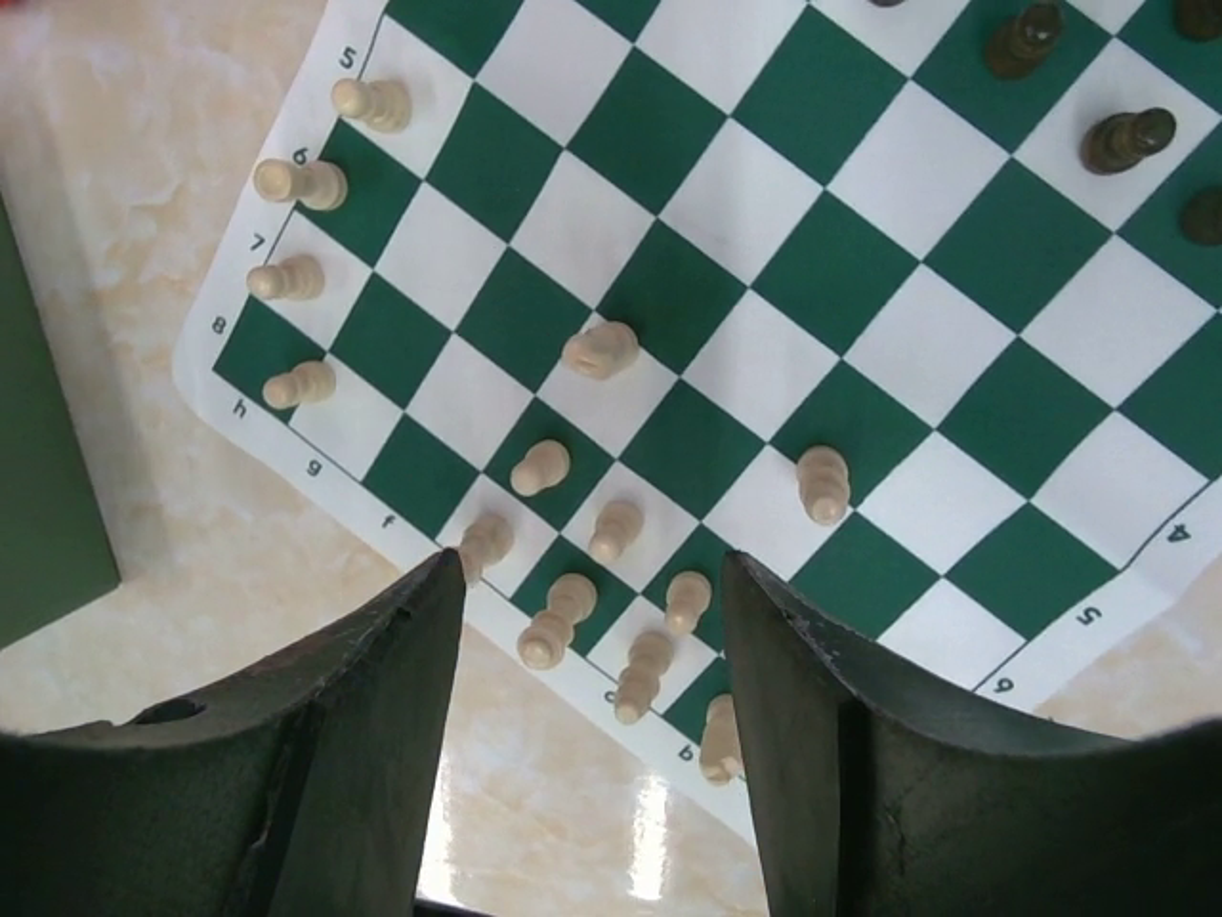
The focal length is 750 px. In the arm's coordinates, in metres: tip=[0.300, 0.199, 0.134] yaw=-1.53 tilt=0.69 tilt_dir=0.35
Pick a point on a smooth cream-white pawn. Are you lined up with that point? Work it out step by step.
Smooth cream-white pawn: pixel (548, 635)
Where the gripper would land if lowered straight down: (679, 452)
Gap right in the image ≈ -0.035 m
Gap up in the image ≈ -0.055 m
Image right, in the arm's axes = (cos(yaw), sin(yaw)) = (cos(-1.53), sin(-1.53)) = (0.041, -0.999)
Image up, in the arm's axes = (-sin(yaw), cos(yaw)) = (0.999, 0.041)
Move = gap right × image right + gap up × image up = -0.035 × (0.041, -0.999) + (-0.055) × (0.999, 0.041) = (-0.056, 0.033) m
Target = tip + move = (0.300, 0.199) + (-0.056, 0.033) = (0.244, 0.232) m
Length of the move = √((-0.056)² + 0.033²) = 0.065 m
Lined up (within 0.02 m)? 0.065 ≥ 0.02, so no
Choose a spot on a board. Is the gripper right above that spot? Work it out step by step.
Board: pixel (860, 249)
Where the gripper would land if lowered straight down: (679, 452)
Gap right in the image ≈ 0.055 m
Gap up in the image ≈ 0.068 m
Image right, in the arm's axes = (cos(yaw), sin(yaw)) = (cos(-1.53), sin(-1.53)) = (0.041, -0.999)
Image up, in the arm's axes = (-sin(yaw), cos(yaw)) = (0.999, 0.041)
Move = gap right × image right + gap up × image up = 0.055 × (0.041, -0.999) + 0.068 × (0.999, 0.041) = (0.070, -0.052) m
Target = tip + move = (0.300, 0.199) + (0.070, -0.052) = (0.370, 0.147) m
Length of the move = √(0.070² + (-0.052)²) = 0.087 m
Lined up (within 0.02 m)? 0.087 ≥ 0.02, so no
